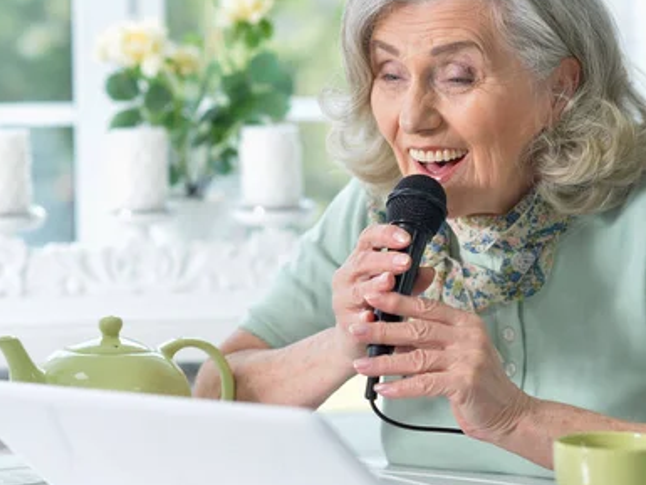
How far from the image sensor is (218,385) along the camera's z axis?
2056 millimetres

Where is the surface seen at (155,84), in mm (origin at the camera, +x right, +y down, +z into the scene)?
(-341, -321, 3223)

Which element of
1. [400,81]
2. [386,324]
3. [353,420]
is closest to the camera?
[386,324]

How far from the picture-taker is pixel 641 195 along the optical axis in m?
1.97

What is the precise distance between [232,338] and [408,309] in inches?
22.0

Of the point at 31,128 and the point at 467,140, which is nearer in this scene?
the point at 467,140

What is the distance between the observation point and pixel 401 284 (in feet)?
5.44

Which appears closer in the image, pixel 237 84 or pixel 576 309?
pixel 576 309

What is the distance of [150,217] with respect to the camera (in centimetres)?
311

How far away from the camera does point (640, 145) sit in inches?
77.9

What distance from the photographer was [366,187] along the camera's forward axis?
2153 mm

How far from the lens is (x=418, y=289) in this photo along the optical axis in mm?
1819

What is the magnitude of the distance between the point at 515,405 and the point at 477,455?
1.00 ft

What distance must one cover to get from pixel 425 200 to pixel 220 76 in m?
1.65

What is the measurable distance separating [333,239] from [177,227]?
1.09 m

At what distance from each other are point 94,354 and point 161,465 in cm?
32

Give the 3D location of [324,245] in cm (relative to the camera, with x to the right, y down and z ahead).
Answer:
(0, 0, 218)

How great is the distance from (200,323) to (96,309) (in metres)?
0.20

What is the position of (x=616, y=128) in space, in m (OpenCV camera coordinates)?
(0.36, -0.14, 1.95)

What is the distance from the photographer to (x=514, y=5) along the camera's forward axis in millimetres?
1888

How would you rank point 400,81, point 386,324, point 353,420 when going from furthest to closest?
point 353,420
point 400,81
point 386,324

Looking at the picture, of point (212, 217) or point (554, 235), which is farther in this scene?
point (212, 217)

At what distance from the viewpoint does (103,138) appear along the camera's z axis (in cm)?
387
